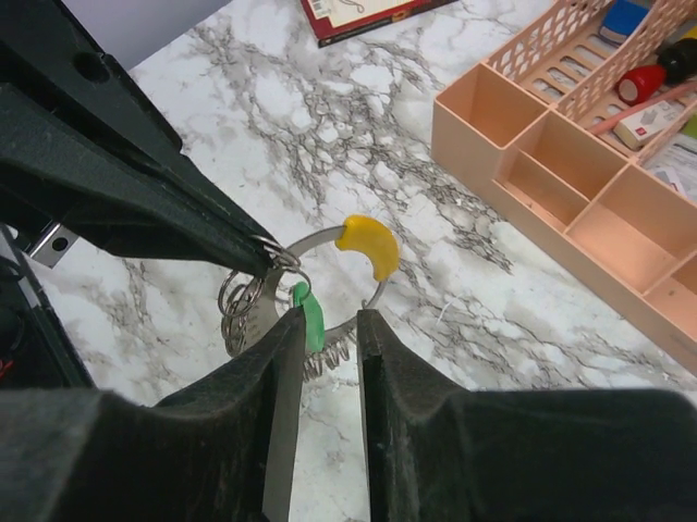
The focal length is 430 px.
Horizontal alignment with the green key requires moving which way, left or right? Answer: Left.
How far does the camera sit from the green key? Answer: 0.159 m.
